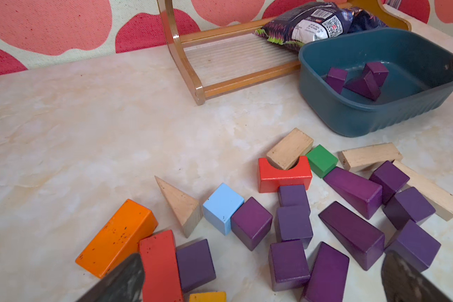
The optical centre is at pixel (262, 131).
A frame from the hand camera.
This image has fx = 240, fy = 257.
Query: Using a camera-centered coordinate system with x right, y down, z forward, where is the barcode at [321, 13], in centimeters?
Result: (11.2, -19.5, 42.6)
